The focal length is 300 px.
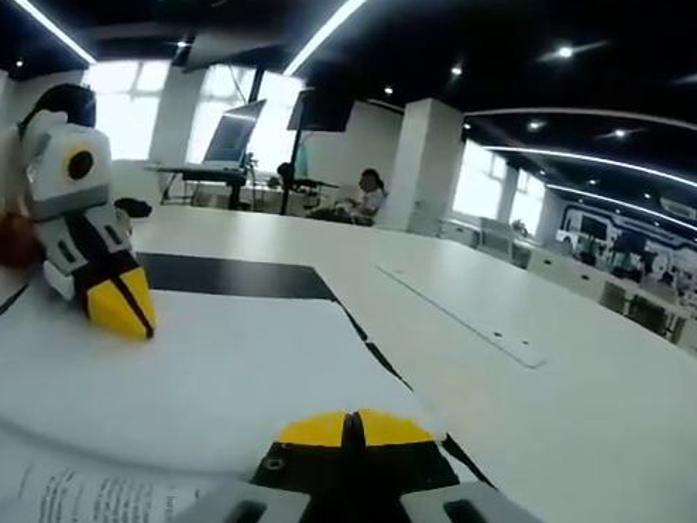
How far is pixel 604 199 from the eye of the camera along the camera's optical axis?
14.702 ft

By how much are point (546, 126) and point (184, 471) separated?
17.333 ft

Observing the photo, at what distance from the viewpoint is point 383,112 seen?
4.87 m

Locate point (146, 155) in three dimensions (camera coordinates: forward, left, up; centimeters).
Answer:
(355.6, 305.9, 163.1)

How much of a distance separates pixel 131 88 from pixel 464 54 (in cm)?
474.2

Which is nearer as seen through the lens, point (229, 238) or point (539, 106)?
point (229, 238)

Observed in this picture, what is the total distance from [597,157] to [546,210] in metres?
2.04

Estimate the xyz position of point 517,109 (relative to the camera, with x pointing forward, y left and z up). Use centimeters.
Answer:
(349.5, -247.6, 229.1)

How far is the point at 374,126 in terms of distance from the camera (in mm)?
4862

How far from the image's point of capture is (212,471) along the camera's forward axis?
3.32 inches

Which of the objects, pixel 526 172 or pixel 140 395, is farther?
pixel 526 172

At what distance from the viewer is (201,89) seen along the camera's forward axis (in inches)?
144.44

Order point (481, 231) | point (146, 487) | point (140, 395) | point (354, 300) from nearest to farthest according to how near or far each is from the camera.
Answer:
point (146, 487) → point (140, 395) → point (354, 300) → point (481, 231)

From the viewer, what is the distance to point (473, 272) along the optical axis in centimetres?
59.1

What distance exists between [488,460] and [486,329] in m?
0.20

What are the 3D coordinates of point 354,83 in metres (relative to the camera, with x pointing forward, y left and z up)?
(4.273, -0.093, 2.917)

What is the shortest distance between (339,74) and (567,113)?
11.413 feet

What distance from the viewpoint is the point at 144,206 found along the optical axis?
50.9 centimetres

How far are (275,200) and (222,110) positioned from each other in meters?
2.98

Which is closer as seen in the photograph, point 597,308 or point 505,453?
point 505,453

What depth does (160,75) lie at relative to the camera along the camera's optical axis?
10.751 feet

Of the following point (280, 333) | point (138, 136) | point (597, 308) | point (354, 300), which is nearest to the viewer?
point (280, 333)

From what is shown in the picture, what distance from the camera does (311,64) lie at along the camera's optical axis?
12.493ft
